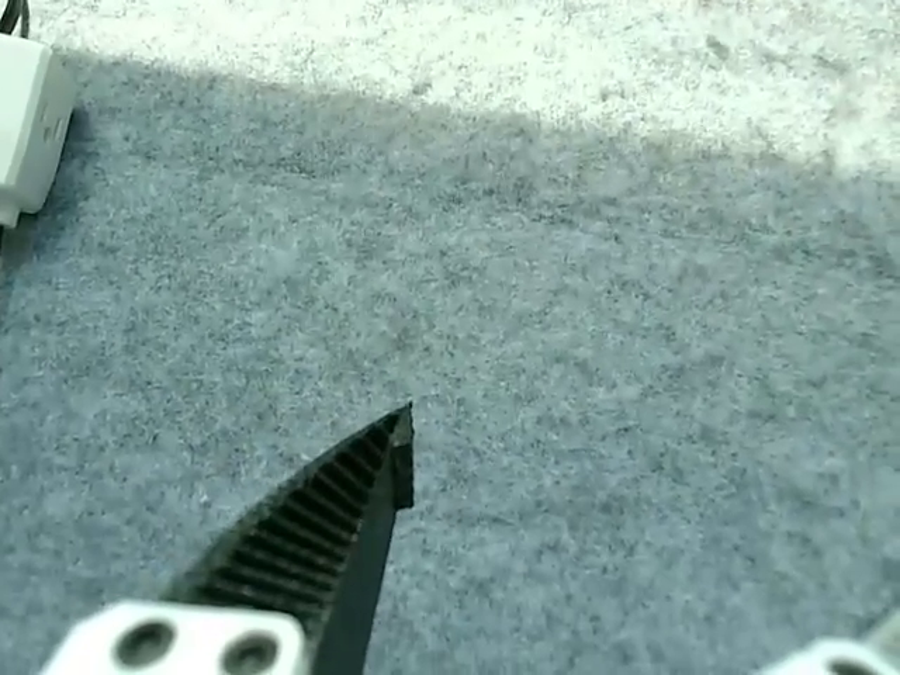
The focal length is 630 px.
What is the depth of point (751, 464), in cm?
16.6
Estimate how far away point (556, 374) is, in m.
0.177
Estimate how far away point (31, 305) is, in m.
0.197
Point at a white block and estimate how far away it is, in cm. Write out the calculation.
Position in the image: (28, 127)
Edges: (37, 42), (37, 211)
Apparent size = 211 - 42 = 169 px
Actual size: about 5.1 cm
Depth = focal length * actual size / apparent size = 630 * 5.1 / 169 = 19.0 cm
